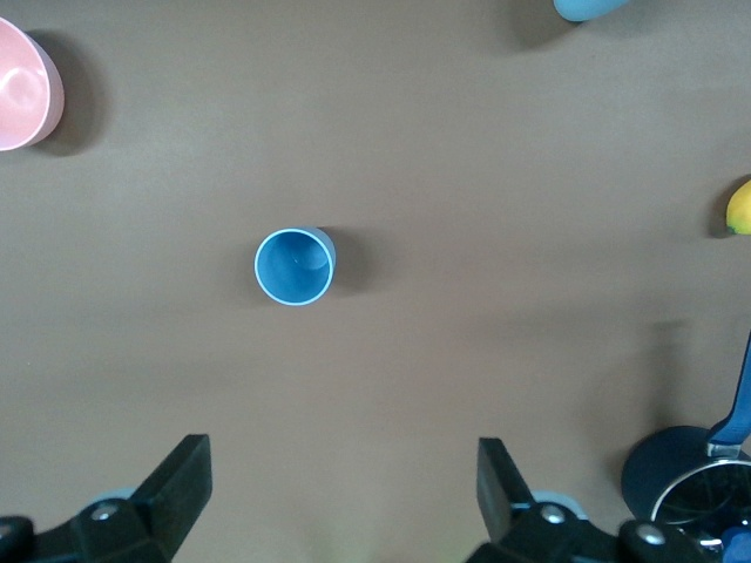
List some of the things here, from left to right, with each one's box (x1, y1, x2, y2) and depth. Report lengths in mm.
- pink bowl: [0, 18, 65, 151], 509 mm
- light blue object: [89, 487, 136, 506], 653 mm
- light blue object: [255, 226, 336, 306], 555 mm

